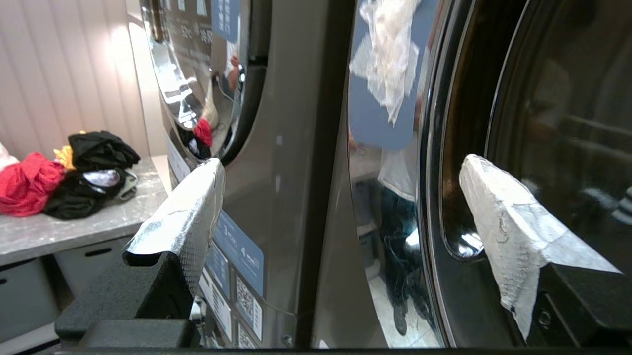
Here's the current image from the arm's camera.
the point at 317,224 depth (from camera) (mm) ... 396
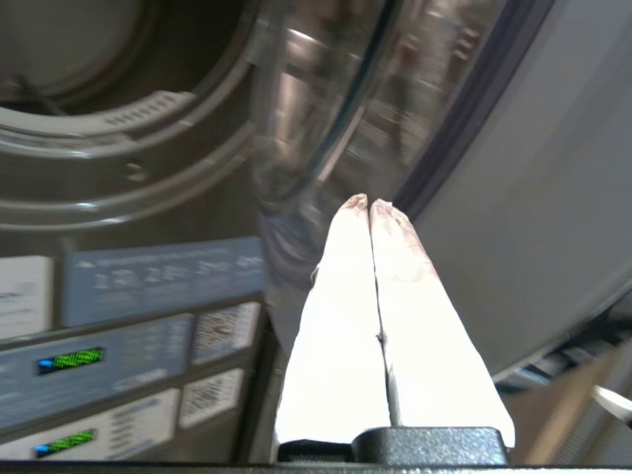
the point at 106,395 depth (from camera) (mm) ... 565
